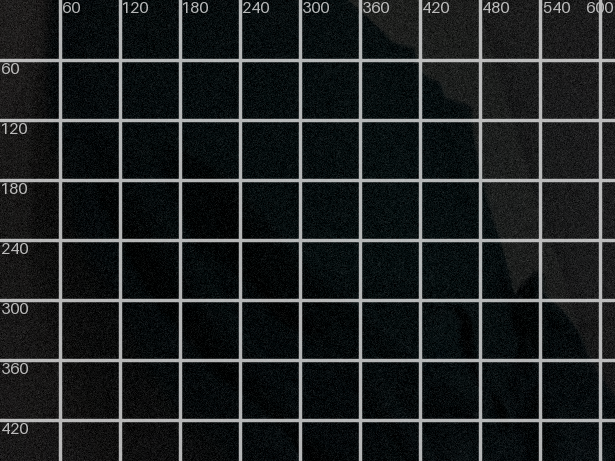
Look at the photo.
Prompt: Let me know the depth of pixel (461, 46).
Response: 81.3 centimeters.

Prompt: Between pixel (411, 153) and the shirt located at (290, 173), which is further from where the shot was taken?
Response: Pixel (411, 153).

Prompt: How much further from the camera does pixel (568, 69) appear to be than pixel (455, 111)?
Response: 26.8 centimeters.

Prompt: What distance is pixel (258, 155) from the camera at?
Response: 32.2 centimeters.

